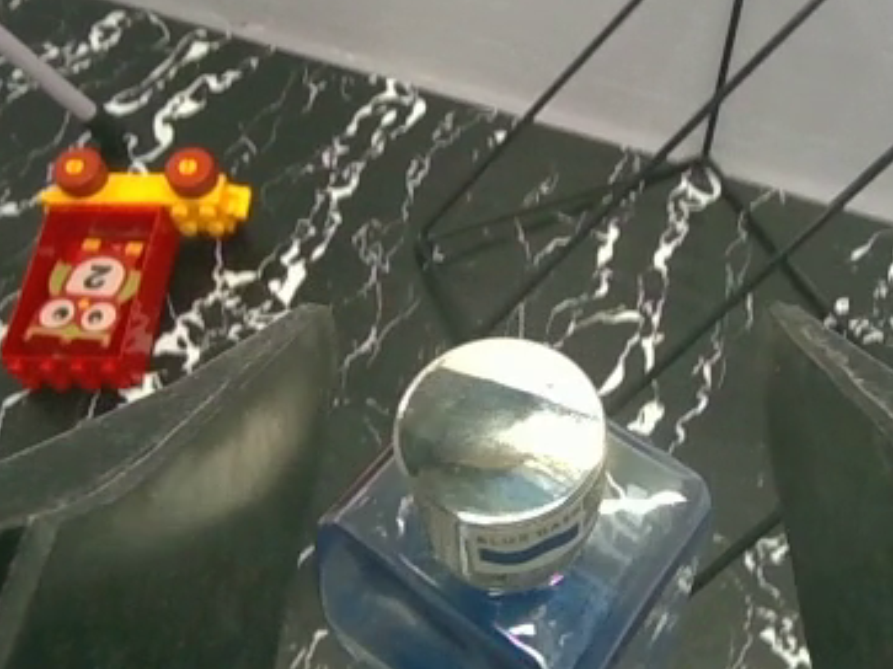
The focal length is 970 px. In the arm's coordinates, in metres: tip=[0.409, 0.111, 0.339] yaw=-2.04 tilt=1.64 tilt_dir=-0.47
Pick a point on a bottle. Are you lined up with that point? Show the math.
Bottle: at (508, 566)
Going straight down, the gripper lands at: (545, 385)
Error right in the picture: about -0.007 m
Error up in the picture: about -0.022 m
Picture right, in the arm's axes = (cos(yaw), sin(yaw)) = (cos(-2.04), sin(-2.04)) = (-0.452, -0.892)
Picture up, in the arm's axes = (-sin(yaw), cos(yaw)) = (0.892, -0.452)
Move = error right * picture right + error up * picture up = -0.007 * (-0.452, -0.892) + (-0.022) * (0.892, -0.452) = (-0.016, 0.016) m
Goal = tip + move = (0.409, 0.111) + (-0.016, 0.016) = (0.393, 0.127) m
Length of the move = sqrt((-0.016)^2 + 0.016^2) = 0.023 m
Lined up (within 0.02 m)? 0.023 >= 0.02, so no
